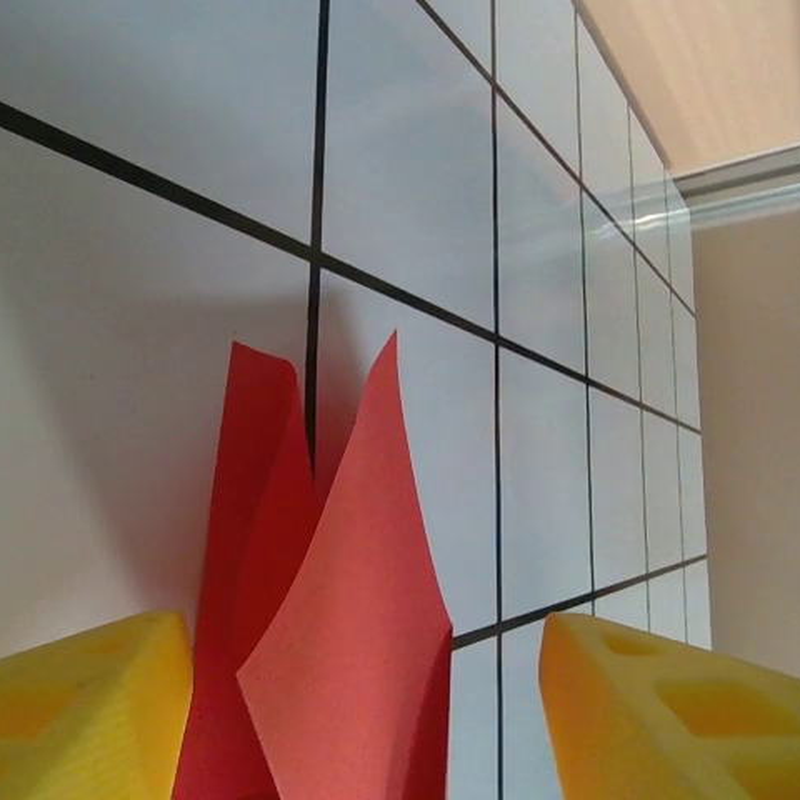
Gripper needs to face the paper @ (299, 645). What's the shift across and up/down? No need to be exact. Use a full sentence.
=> The horizontal and vertical correction to target the paper @ (299, 645) is 0.01 meters to the left and 0.04 meters down.
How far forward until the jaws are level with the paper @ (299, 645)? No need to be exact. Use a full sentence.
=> Depth-wise, along the approach, the paper @ (299, 645) lies in front of the fingers by 0.03 meters.
